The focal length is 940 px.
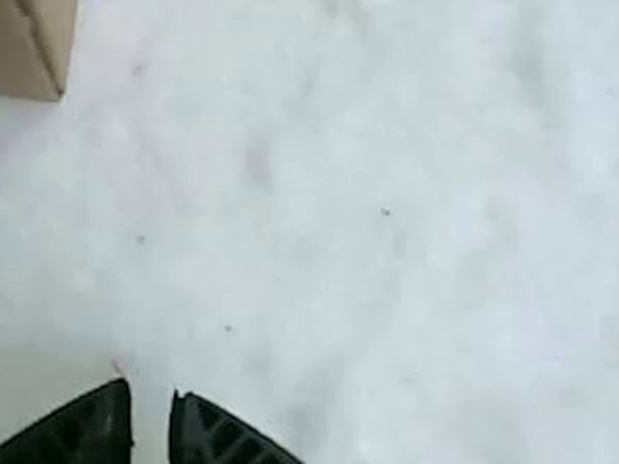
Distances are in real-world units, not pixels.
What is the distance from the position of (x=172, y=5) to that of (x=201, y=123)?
2.0 cm

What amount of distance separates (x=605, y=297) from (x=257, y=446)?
6.4 cm

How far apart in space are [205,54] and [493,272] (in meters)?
0.06

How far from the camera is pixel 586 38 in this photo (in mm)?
160

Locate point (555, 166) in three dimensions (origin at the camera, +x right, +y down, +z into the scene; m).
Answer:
(0.038, -0.010, 0.156)

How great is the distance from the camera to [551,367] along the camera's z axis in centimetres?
15.0

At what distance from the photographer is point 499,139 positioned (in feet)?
0.51

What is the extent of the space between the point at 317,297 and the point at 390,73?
0.04 m

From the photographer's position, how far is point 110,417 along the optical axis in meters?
0.12

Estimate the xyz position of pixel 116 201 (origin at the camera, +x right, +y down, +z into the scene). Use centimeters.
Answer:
(-3.0, -0.5, 14.5)

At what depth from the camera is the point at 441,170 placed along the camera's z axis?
0.502 ft

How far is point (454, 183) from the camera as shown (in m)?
0.15

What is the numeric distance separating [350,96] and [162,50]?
0.100 feet

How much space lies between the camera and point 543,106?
0.16m

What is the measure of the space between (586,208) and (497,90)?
23 mm

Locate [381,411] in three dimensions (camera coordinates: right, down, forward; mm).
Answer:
(11, 27, 146)

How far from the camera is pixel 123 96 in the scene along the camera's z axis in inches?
5.82

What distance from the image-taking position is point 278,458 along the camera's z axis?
11.6 centimetres
